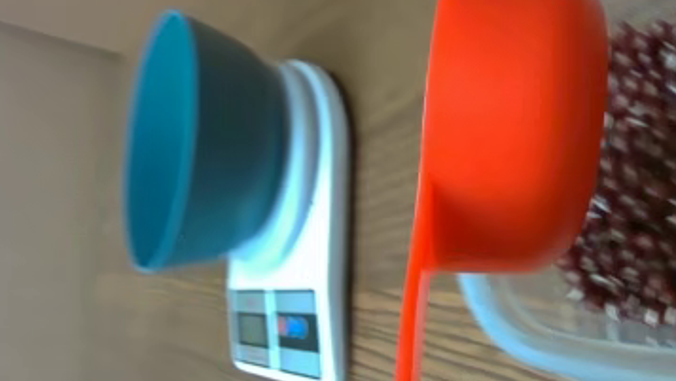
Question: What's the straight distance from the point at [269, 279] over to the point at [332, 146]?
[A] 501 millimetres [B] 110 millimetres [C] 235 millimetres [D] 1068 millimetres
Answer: [B]

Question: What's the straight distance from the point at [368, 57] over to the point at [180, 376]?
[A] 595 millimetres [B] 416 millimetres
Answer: [B]

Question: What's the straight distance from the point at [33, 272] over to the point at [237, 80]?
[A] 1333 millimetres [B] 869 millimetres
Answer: [B]

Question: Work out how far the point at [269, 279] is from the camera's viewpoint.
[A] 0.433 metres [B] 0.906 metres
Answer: [A]

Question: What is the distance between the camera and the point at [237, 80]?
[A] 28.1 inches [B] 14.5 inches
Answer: [B]

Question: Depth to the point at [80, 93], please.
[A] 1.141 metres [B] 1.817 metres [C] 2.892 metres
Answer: [A]

